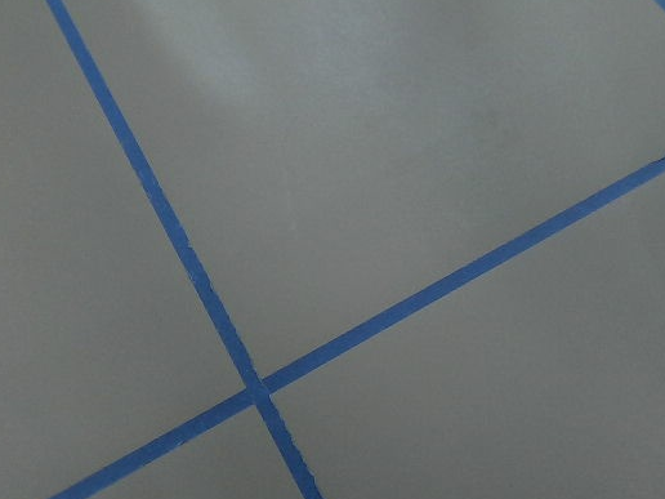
depth reading for the surface at x=490, y=299 - 36.4 cm
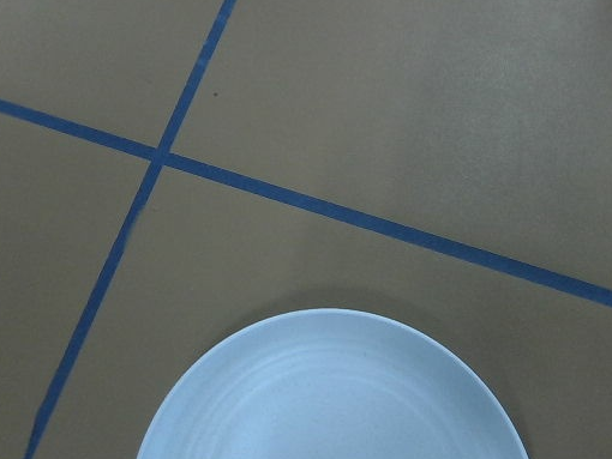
depth reading for the surface at x=30, y=416 - 37.3 cm
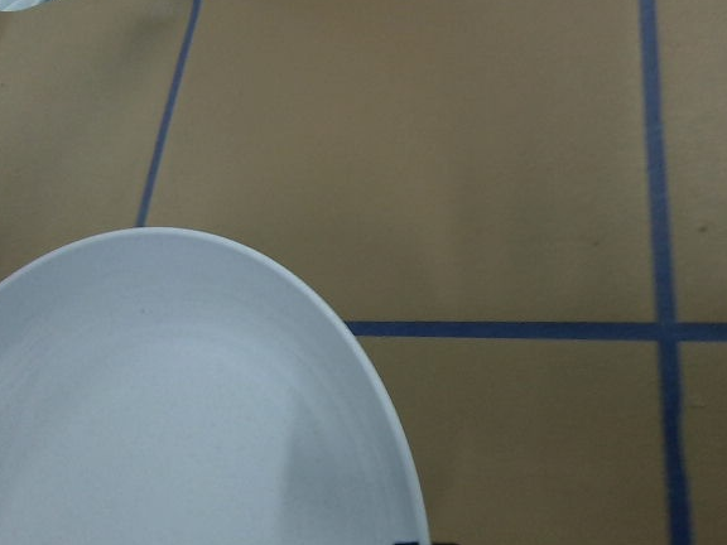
depth reading for the surface at x=449, y=52 - 41.7 cm
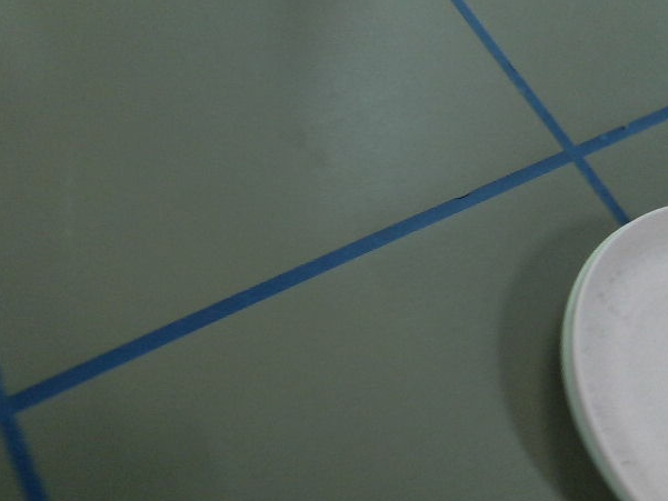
depth reading for the surface at x=175, y=317 - 30.4 cm
